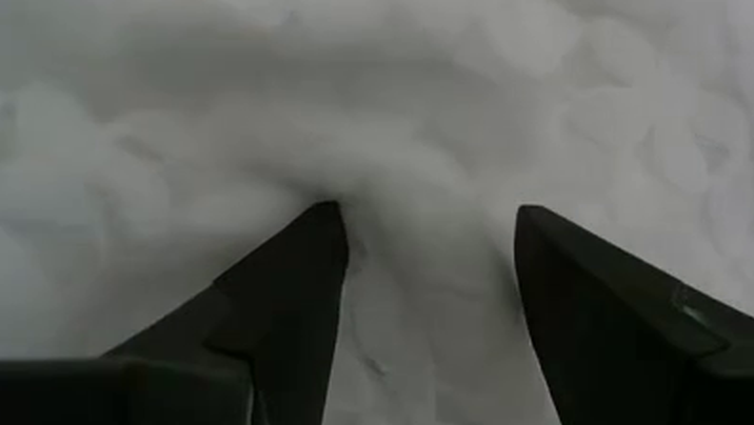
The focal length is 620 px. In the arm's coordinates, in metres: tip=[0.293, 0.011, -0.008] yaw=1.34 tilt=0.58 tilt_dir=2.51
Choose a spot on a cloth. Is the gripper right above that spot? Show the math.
Cloth: pixel (431, 239)
Where the gripper would land: (424, 237)
Offset right in the picture ≈ 0.001 m
Offset up in the picture ≈ -0.001 m
Picture right, in the arm's axes = (cos(yaw), sin(yaw)) = (cos(1.34), sin(1.34)) = (0.229, 0.973)
Picture up, in the arm's axes = (-sin(yaw), cos(yaw)) = (-0.973, 0.229)
Move = offset right * picture right + offset up * picture up = 0.001 * (0.229, 0.973) + (-0.001) * (-0.973, 0.229) = (0.001, 0.001) m
Target = tip + move = (0.293, 0.011) + (0.001, 0.001) = (0.294, 0.012) m
Length of the move = sqrt(0.001^2 + 0.001^2) = 0.001 m
Lined up (within 0.02 m)? 0.001 < 0.02, so yes
